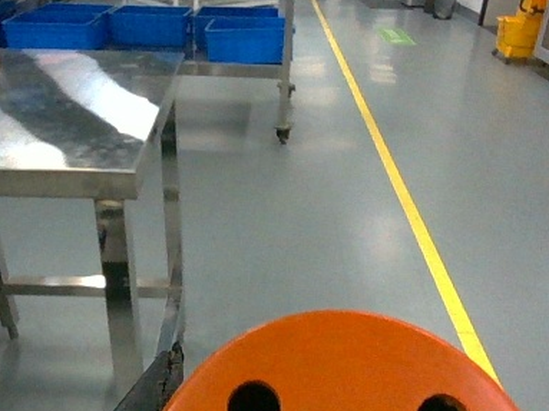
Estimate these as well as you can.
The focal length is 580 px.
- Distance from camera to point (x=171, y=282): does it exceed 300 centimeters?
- No.
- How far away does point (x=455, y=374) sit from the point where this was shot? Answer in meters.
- Close to 0.07 meters.
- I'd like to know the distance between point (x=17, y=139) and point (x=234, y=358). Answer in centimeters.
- About 80 centimeters.
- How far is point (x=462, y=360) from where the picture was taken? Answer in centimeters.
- Depth: 7 centimeters.
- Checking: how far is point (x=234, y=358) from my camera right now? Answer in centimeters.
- 7 centimeters from the camera.
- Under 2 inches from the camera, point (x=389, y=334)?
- No.
